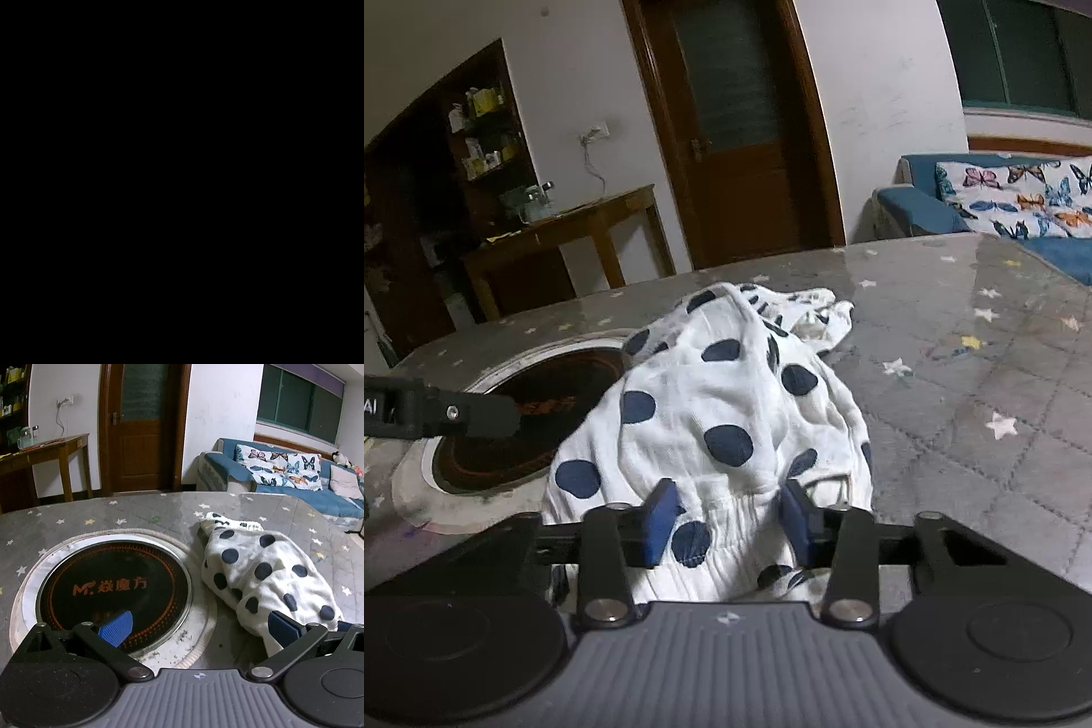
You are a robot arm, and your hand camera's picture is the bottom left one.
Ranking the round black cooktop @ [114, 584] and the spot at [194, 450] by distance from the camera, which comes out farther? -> I think the spot at [194, 450].
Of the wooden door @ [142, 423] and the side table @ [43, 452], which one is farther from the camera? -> That's the wooden door.
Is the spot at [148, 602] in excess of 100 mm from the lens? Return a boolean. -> true
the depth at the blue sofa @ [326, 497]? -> It's 1871 mm away.
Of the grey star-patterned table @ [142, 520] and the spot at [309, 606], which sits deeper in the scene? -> It's the grey star-patterned table @ [142, 520].
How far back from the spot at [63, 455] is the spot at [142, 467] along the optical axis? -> Something like 1086 mm.
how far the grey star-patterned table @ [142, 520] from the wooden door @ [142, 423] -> My estimate is 2044 mm.
